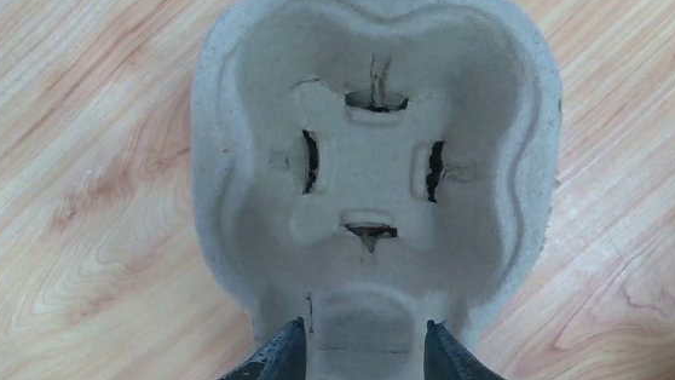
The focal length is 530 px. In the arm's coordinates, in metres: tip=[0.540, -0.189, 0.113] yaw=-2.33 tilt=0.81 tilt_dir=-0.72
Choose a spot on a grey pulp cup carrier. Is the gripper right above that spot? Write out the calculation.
Grey pulp cup carrier: pixel (368, 156)
Where the gripper would land: (365, 329)
Error right in the image ≈ -0.001 m
Error up in the image ≈ 0.053 m
Image right, in the arm's axes = (cos(yaw), sin(yaw)) = (cos(-2.33), sin(-2.33)) = (-0.688, -0.725)
Image up, in the arm's axes = (-sin(yaw), cos(yaw)) = (0.725, -0.688)
Move = error right × image right + error up × image up = -0.001 × (-0.688, -0.725) + 0.053 × (0.725, -0.688) = (0.039, -0.036) m
Goal = tip + move = (0.540, -0.189) + (0.039, -0.036) = (0.579, -0.225) m
Distance to move = √(0.039² + (-0.036)²) = 0.053 m
Lined up (within 0.02 m)? 0.053 ≥ 0.02, so no
